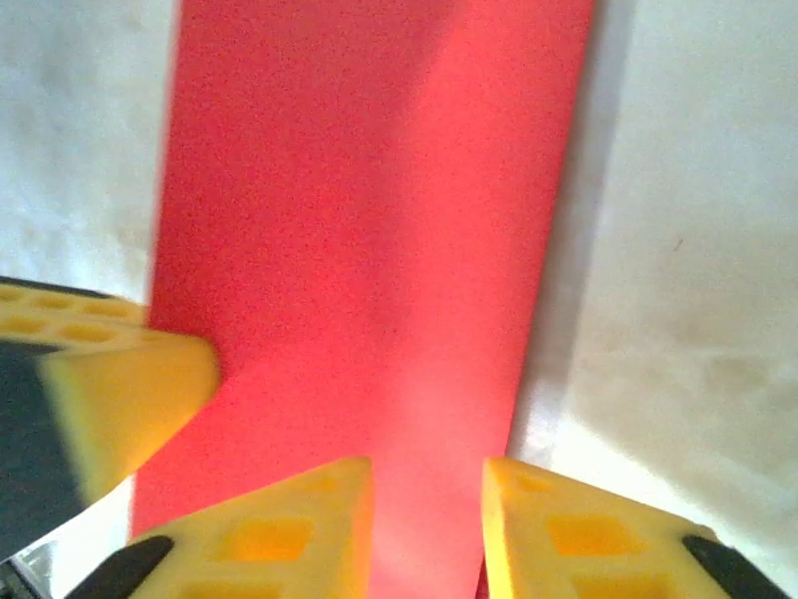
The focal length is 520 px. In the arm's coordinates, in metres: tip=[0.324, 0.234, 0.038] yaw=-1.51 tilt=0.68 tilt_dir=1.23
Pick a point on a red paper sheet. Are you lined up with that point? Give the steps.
Red paper sheet: pixel (367, 140)
Where the gripper would land if lowered straight down: (497, 430)
Error right in the picture ≈ -0.031 m
Error up in the picture ≈ 0.062 m
Picture right, in the arm's axes = (cos(yaw), sin(yaw)) = (cos(-1.51), sin(-1.51)) = (0.061, -0.998)
Picture up, in the arm's axes = (-sin(yaw), cos(yaw)) = (0.998, 0.061)
Move = error right × picture right + error up × picture up = -0.031 × (0.061, -0.998) + 0.062 × (0.998, 0.061) = (0.060, 0.035) m
Target = tip + move = (0.324, 0.234) + (0.060, 0.035) = (0.384, 0.269) m
Distance to move = √(0.060² + 0.035²) = 0.069 m
Lined up (within 0.02 m)? 0.069 ≥ 0.02, so no
